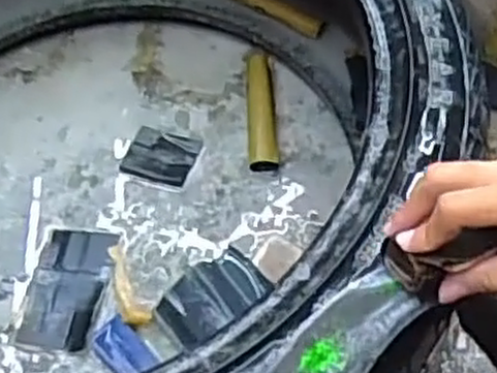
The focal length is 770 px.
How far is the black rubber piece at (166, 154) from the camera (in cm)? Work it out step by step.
Opposite edges: (126, 149), (193, 167)
Real span ≈ 7.4 cm
Span in pixels = √((193 - 126)² + (167 - 149)²) = 69 px
Depth = focal length · real span / span in pixels = 770 · 7.4 / 69 = 82.6 cm
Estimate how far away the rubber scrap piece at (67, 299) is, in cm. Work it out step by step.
Opposite edges: (86, 231), (44, 351)
Real span ≈ 12.2 cm
Span in pixels = √((86 - 44)² + (351 - 231)²) = 127 px
Depth = focal length · real span / span in pixels = 770 · 12.2 / 127 = 74.0 cm
